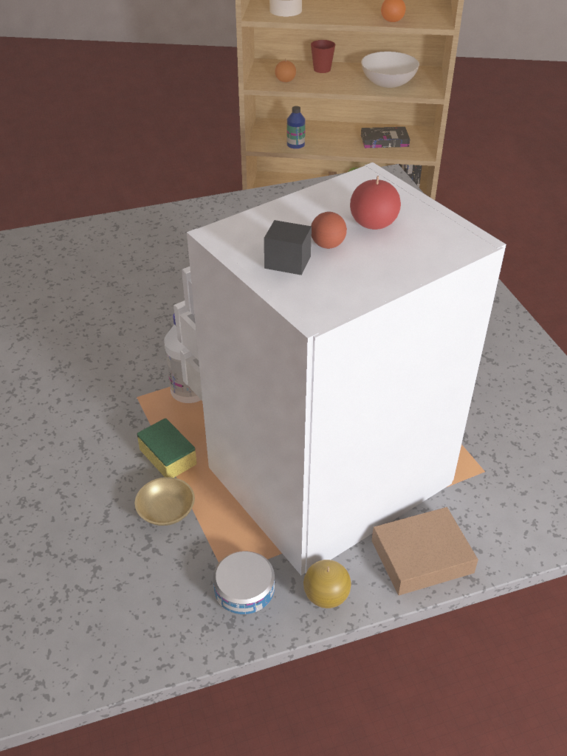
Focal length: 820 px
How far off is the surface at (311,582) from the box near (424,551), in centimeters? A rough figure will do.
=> 17 cm
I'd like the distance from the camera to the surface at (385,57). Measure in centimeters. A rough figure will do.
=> 279 cm
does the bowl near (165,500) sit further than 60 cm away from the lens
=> yep
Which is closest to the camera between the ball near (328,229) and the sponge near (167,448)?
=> the ball
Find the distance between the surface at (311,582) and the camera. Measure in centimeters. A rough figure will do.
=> 110 cm
